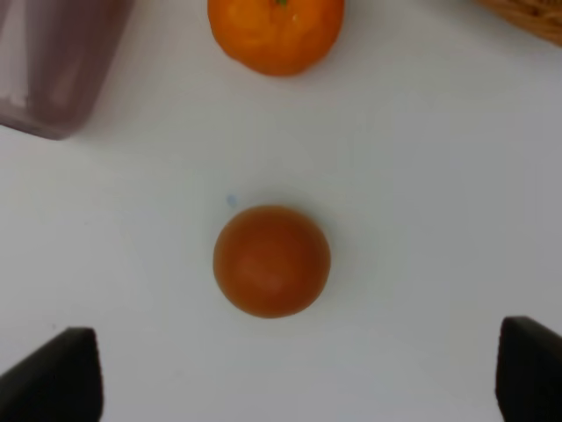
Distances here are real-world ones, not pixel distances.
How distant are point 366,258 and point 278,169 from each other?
0.08m

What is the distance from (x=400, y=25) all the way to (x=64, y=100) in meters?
0.20

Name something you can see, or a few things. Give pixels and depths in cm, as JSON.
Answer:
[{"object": "fruit", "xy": [270, 260], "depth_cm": 27.8}]

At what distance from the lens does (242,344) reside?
32.9 cm

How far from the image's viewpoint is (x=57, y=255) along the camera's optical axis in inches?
12.57

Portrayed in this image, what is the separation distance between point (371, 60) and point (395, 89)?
0.074ft

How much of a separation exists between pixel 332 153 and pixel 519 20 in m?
0.12

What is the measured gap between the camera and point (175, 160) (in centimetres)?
31.9

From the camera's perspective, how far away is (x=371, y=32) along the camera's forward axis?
322 millimetres

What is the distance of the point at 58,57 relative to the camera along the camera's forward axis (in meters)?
0.27

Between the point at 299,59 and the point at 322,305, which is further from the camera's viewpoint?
the point at 322,305

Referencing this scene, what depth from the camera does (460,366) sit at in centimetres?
33.8

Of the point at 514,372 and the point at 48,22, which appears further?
the point at 48,22

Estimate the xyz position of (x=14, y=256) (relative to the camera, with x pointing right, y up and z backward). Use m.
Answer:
(-0.158, -0.025, -0.318)

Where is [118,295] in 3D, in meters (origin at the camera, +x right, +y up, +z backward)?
(-0.098, -0.049, -0.323)

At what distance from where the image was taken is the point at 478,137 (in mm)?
329

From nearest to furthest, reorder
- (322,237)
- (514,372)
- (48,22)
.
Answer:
(514,372) → (48,22) → (322,237)

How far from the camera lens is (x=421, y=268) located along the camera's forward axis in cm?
33.2
